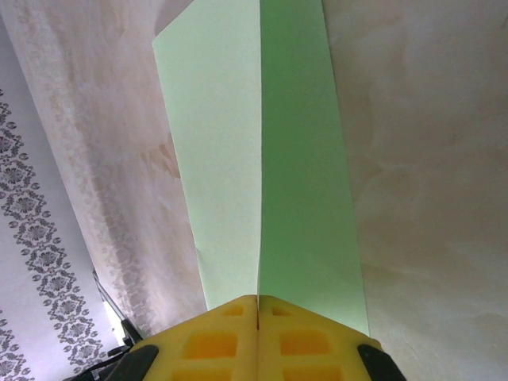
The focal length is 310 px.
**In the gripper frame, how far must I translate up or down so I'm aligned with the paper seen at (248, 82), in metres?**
up 0.06

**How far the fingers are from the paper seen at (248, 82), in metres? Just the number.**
0.07

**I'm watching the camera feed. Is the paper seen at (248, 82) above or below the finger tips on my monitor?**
above

